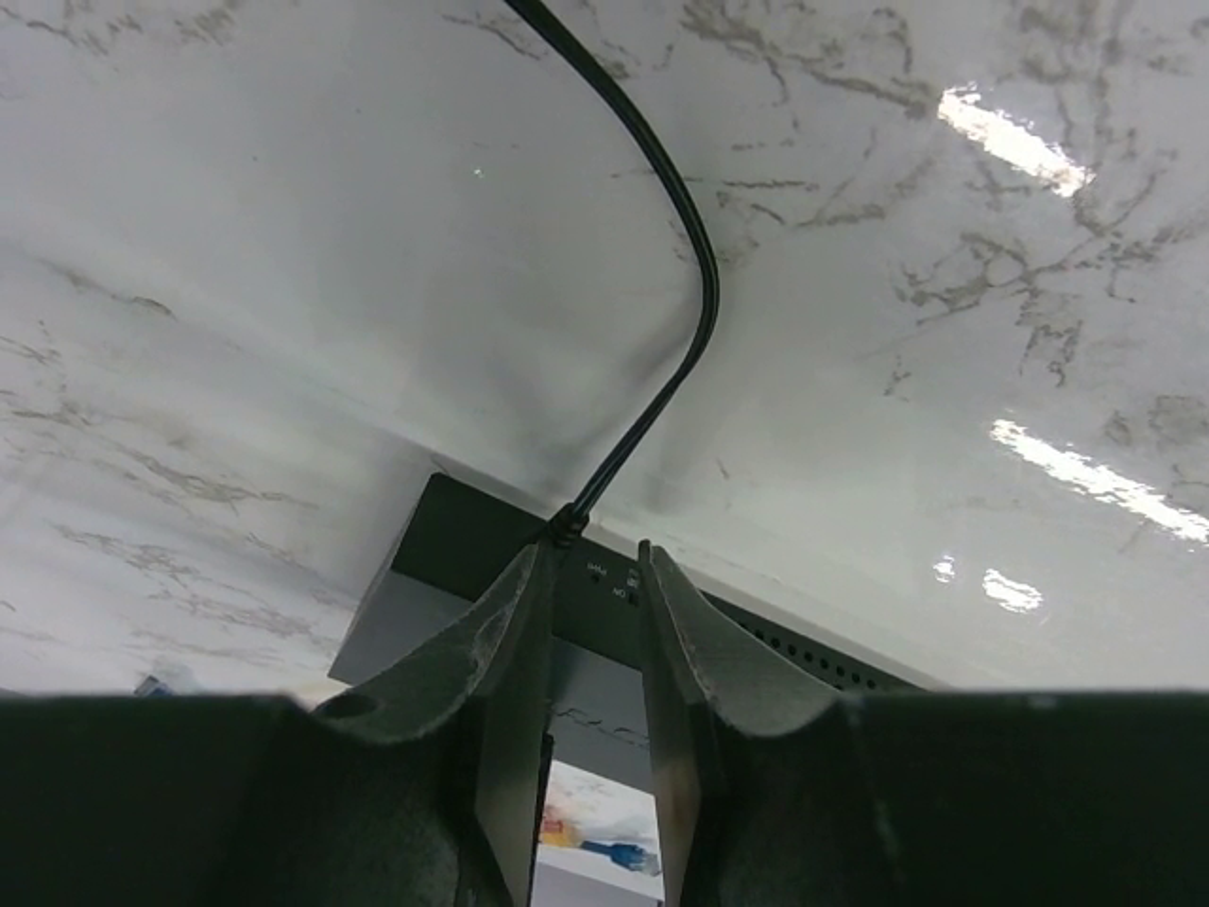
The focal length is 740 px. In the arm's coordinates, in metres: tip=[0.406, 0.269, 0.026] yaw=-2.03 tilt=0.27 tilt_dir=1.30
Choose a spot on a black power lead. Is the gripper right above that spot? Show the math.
Black power lead: at (569, 524)
Going straight down, the gripper lands at: (609, 499)
Error right in the image ≈ -0.007 m
Error up in the image ≈ -0.006 m
Image right, in the arm's axes = (cos(yaw), sin(yaw)) = (cos(-2.03), sin(-2.03)) = (-0.443, -0.896)
Image up, in the arm's axes = (-sin(yaw), cos(yaw)) = (0.896, -0.443)
Move = error right * image right + error up * image up = -0.007 * (-0.443, -0.896) + (-0.006) * (0.896, -0.443) = (-0.002, 0.009) m
New position = tip + move = (0.406, 0.269) + (-0.002, 0.009) = (0.404, 0.278) m
Length of the move = sqrt((-0.002)^2 + 0.009^2) = 0.009 m
Lined up (within 0.02 m)? 0.009 < 0.02, so yes
